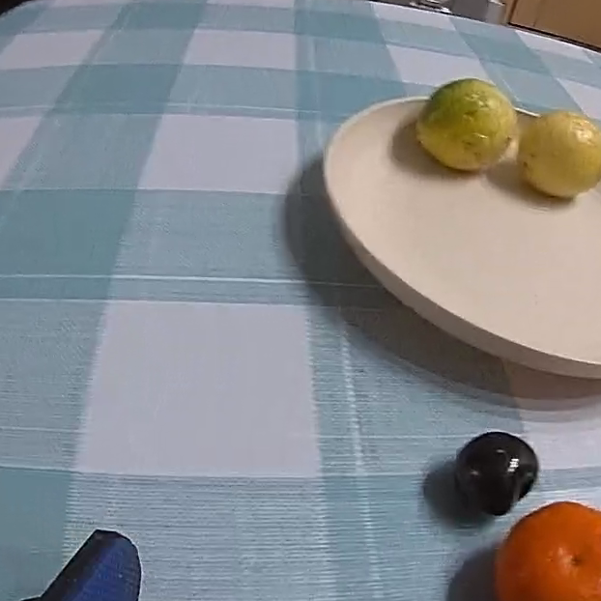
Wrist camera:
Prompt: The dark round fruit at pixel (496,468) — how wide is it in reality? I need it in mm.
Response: 28 millimeters.

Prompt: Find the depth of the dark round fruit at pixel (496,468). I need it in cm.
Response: 18.8 centimeters.

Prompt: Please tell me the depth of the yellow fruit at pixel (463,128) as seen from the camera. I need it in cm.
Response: 29.8 centimeters.

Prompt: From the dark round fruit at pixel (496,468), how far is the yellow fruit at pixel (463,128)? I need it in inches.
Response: 7.6 inches.

